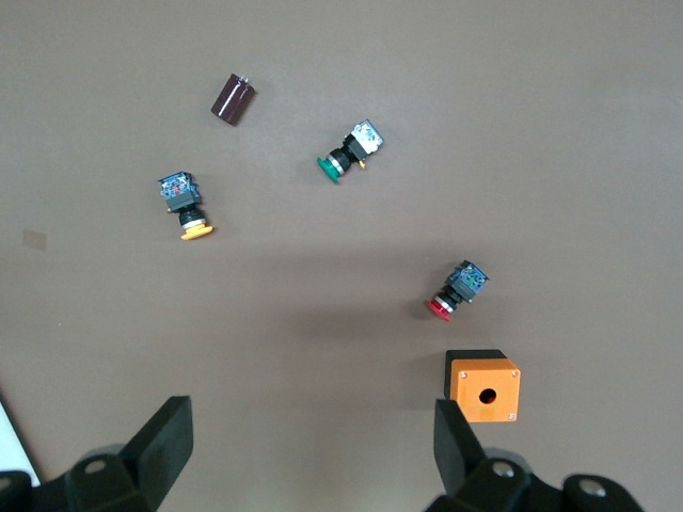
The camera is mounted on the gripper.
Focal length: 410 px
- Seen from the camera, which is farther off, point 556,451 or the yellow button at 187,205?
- That would be point 556,451.
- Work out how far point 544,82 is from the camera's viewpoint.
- Looks like 50 cm.
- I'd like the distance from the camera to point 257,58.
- About 49 cm.
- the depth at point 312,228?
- Maybe 53 cm.
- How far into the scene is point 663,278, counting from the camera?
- Maybe 55 cm.
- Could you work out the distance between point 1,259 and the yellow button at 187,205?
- I'd say 27 cm.
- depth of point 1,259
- Close to 54 cm.
